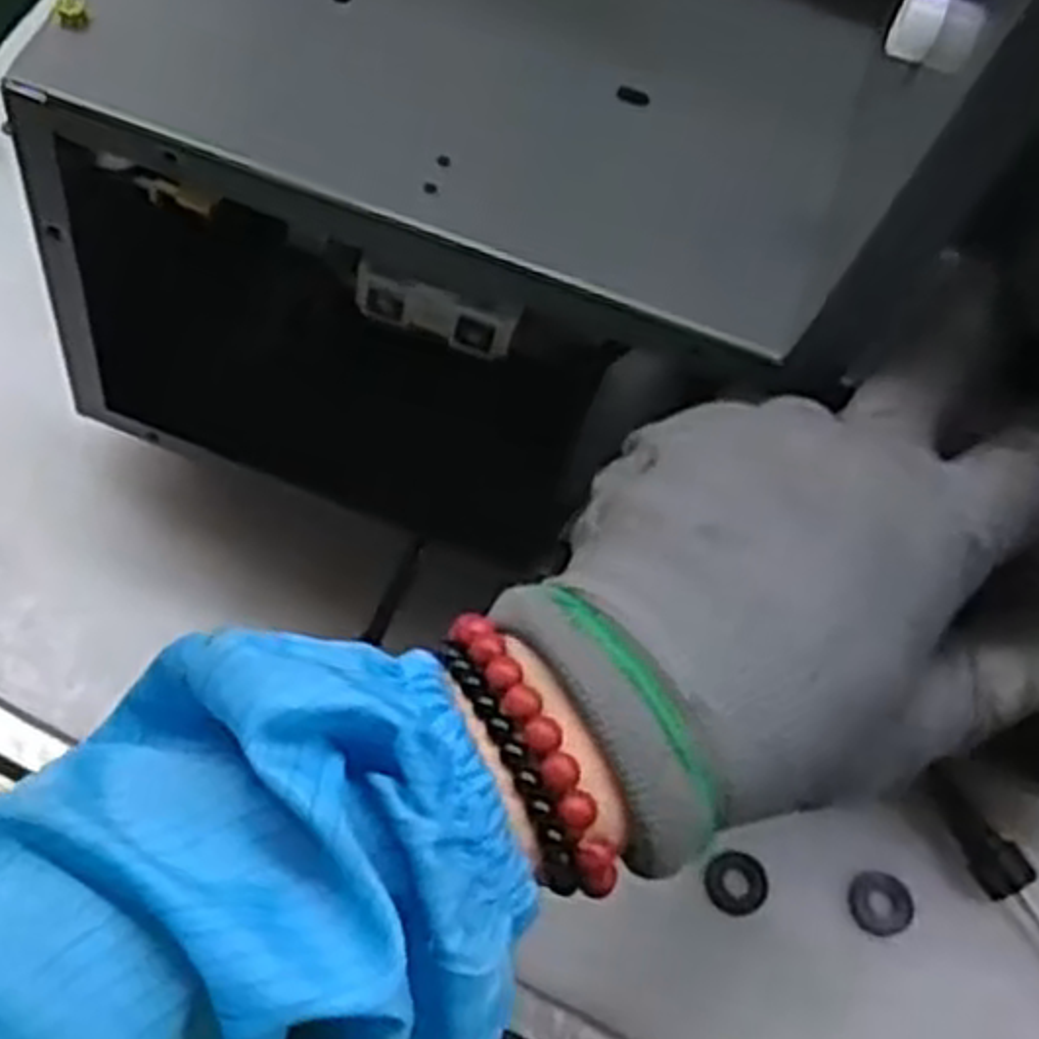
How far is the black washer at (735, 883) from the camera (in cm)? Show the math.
Edge pixels: (735, 849), (735, 917)
Physical span ≈ 2.4 cm
Span in pixels = 917 − 849 = 68 px
Focal length ≈ 1350 px
Distance = focal length × physical span / span in pixels = 1350 × 2.4 / 68 = 47.6 cm
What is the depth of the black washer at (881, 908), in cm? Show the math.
Edge pixels: (847, 903), (914, 903)
Physical span ≈ 2.4 cm
Span in pixels = 914 − 847 = 67 px
Distance = focal length × physical span / span in pixels = 1350 × 2.4 / 67 = 48.4 cm
